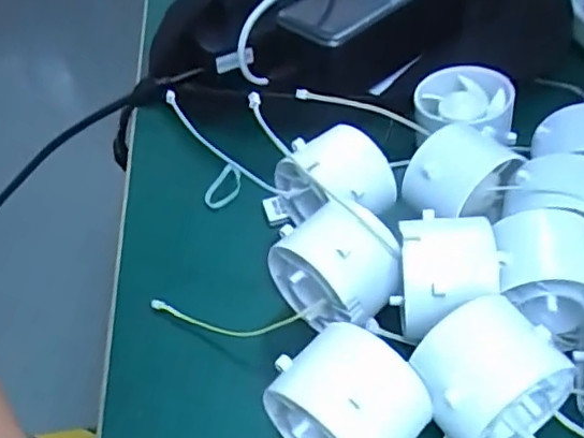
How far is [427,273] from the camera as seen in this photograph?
0.811 feet

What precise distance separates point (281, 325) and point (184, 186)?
0.425 feet

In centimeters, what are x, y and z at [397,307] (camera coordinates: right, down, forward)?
(4.3, 3.6, 26.0)

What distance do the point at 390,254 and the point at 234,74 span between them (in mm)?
185

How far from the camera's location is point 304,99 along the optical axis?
34.3cm

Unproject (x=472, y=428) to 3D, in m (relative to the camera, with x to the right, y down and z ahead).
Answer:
(0.060, 0.070, 0.212)

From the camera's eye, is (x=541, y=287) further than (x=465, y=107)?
No

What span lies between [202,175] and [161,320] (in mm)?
97

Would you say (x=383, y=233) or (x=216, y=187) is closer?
(x=383, y=233)

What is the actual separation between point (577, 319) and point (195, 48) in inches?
10.82

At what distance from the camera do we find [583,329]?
0.253 metres

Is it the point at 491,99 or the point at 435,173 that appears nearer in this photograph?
the point at 435,173

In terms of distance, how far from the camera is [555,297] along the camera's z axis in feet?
0.787

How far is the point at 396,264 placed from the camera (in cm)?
25.9

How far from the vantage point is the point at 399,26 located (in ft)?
1.268

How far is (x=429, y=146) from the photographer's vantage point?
290 mm

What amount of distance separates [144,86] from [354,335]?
0.844 feet

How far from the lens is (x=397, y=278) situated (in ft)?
0.855

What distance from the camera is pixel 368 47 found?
39.2 centimetres

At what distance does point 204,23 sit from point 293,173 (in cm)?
15.2

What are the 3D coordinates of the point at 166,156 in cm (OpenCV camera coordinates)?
(-7.4, -3.7, 38.1)

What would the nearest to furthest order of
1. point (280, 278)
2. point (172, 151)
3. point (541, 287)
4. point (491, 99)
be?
point (541, 287), point (280, 278), point (491, 99), point (172, 151)

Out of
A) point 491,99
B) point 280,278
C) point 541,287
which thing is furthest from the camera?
point 491,99
